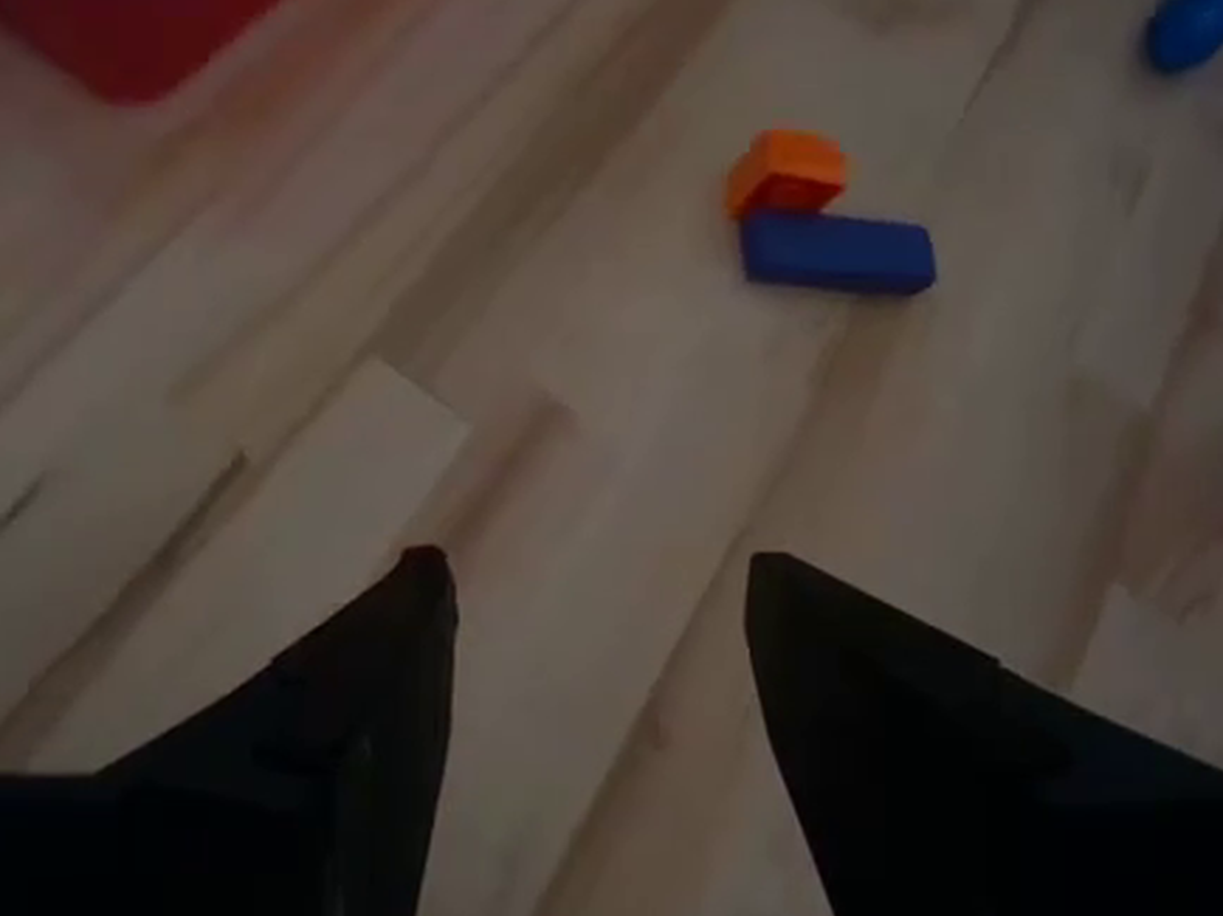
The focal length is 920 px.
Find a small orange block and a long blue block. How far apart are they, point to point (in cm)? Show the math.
Small orange block: at (790, 176), depth ≈ 32.5 cm
Long blue block: at (827, 252), depth ≈ 33.9 cm
Offset in the image plane ≈ 3.0 cm
Depth offset = 33.9 - 32.5 = 1.4 cm
Total distance = sqrt(offset in the image plane^2 + depth offset^2) = sqrt(3.0^2 + 1.4^2) = 3.3 cm
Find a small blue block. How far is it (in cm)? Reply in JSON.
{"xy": [1210, 9], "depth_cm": 42.8}
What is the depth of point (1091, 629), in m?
0.340
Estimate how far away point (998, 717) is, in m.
0.067
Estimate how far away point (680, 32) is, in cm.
37.4
